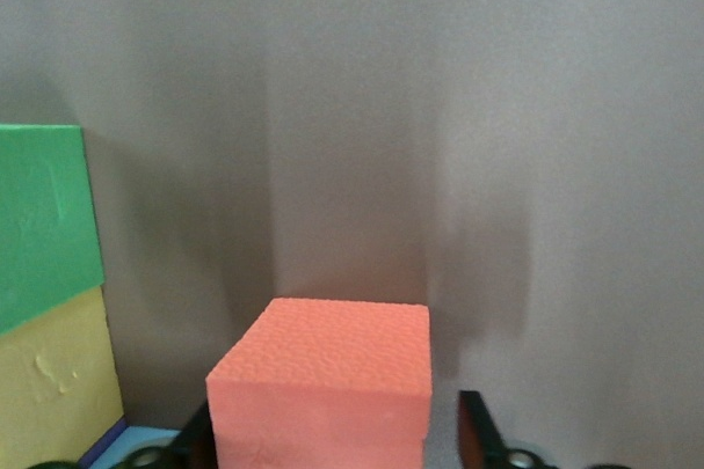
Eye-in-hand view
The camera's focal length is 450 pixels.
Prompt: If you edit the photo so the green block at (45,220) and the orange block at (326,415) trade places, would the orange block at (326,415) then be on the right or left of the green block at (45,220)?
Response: left

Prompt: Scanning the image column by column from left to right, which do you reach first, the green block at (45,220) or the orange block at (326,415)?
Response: the green block

